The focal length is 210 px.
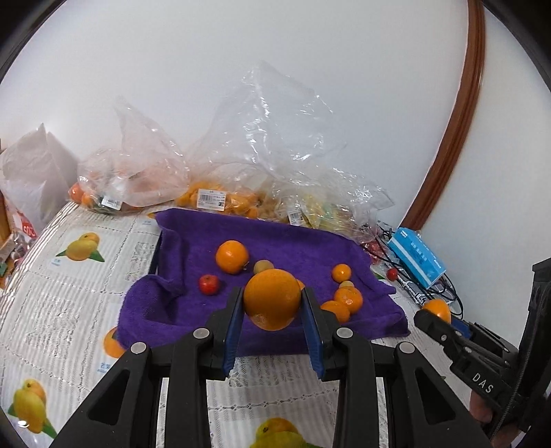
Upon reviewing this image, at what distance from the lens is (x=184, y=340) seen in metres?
0.070

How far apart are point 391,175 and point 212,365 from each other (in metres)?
0.653

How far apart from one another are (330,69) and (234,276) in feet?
1.528

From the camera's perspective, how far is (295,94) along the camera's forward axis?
0.292 m

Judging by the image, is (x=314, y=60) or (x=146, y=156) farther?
(x=314, y=60)

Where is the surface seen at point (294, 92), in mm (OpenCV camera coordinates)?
(38, -243, 288)

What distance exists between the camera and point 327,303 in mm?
244

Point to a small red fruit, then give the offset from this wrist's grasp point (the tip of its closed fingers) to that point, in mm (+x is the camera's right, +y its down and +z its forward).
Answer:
[208, 284], offset (-70, 17, 97)

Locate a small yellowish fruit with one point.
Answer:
(263, 266)

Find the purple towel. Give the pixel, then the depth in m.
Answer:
[286,241], 0.371 m

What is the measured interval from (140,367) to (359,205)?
291mm

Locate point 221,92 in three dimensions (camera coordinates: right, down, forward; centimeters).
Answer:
(-10.2, -29.9, 34.9)

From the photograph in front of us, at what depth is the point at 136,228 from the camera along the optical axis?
11.26 inches

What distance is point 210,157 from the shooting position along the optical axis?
252 millimetres

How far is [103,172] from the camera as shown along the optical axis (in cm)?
25.2

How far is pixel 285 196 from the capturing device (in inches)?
14.75

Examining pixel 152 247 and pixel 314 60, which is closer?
pixel 152 247

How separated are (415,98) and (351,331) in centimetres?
65.4

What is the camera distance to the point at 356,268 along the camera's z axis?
349mm

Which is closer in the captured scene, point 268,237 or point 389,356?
point 389,356
